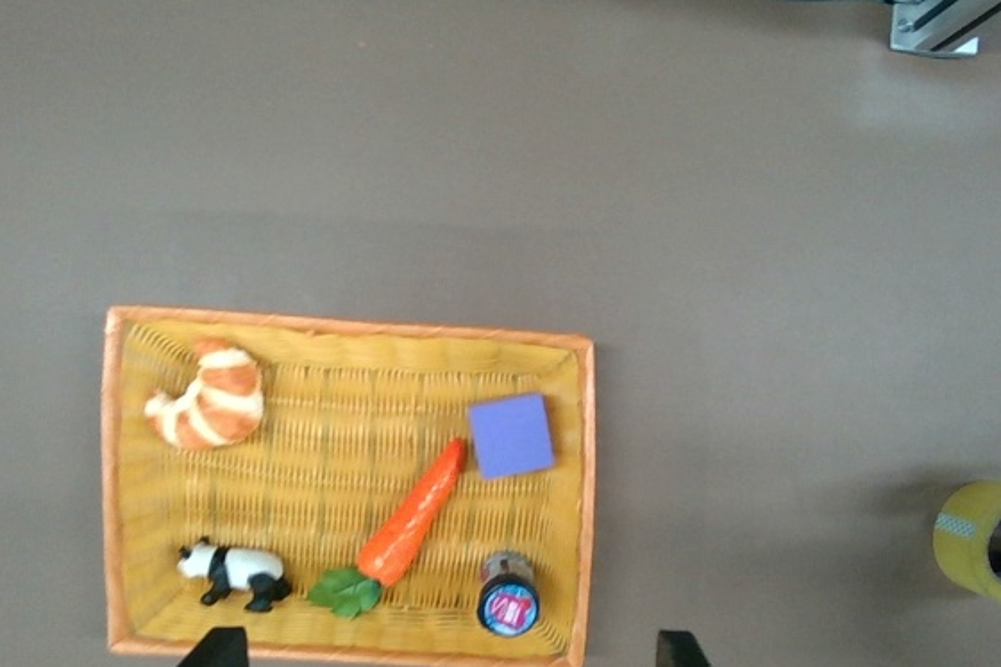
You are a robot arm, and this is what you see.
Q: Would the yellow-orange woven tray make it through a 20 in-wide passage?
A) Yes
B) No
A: A) Yes
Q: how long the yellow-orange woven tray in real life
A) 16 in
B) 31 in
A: A) 16 in
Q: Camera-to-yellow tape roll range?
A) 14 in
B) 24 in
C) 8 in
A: B) 24 in
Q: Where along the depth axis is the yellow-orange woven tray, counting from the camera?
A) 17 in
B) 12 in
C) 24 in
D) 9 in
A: C) 24 in
